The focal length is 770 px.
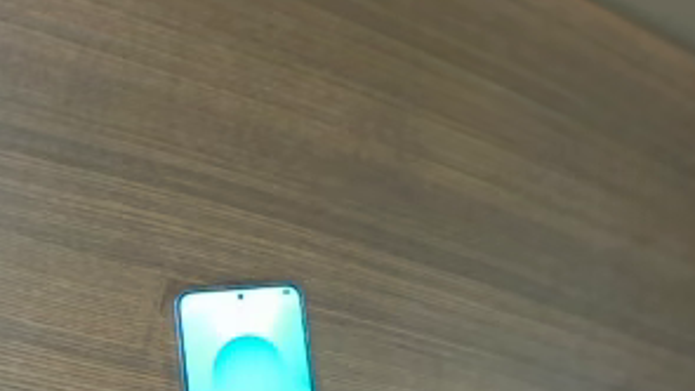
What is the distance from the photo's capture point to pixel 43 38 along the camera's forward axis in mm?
395

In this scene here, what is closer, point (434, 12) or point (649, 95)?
point (434, 12)

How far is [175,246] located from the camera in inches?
15.53

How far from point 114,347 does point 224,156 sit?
0.121 metres

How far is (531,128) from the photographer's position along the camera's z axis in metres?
0.522

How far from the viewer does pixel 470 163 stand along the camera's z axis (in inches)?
19.37

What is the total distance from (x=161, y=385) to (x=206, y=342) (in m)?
0.031

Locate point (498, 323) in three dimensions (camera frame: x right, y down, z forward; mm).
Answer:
(90, 79, 468)

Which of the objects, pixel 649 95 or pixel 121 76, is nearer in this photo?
pixel 121 76

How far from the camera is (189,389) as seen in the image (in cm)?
37.4

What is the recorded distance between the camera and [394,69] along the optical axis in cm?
48.6

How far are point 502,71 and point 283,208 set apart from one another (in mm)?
188

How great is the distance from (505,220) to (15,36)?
30.4 centimetres

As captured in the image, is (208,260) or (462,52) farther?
(462,52)

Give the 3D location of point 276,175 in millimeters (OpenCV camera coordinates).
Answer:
(-41, -11, 431)

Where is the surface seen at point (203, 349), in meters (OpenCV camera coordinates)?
(-0.074, 0.079, 0.382)

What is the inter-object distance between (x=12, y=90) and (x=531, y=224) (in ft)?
1.042

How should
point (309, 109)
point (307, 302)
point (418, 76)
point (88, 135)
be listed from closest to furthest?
point (88, 135) < point (307, 302) < point (309, 109) < point (418, 76)

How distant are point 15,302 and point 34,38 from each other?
13.8 cm

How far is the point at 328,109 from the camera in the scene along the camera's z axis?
0.458 metres

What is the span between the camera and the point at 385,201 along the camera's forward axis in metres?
0.458

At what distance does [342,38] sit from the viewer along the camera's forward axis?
476mm

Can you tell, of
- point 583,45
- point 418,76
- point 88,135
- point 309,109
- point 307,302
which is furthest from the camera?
point 583,45
